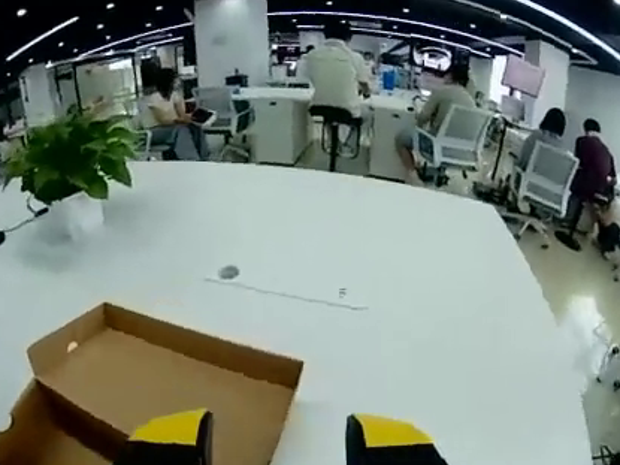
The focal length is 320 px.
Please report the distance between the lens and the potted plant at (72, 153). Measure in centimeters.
Roughly 54.0 centimeters.
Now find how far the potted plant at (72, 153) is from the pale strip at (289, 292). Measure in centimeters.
56.7 centimeters
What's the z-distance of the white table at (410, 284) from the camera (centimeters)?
Estimated at 58.5 centimeters.
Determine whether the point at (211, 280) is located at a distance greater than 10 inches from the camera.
yes
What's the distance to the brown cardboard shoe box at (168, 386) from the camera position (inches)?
That's 11.8 inches.
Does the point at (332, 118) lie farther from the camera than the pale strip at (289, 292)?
yes
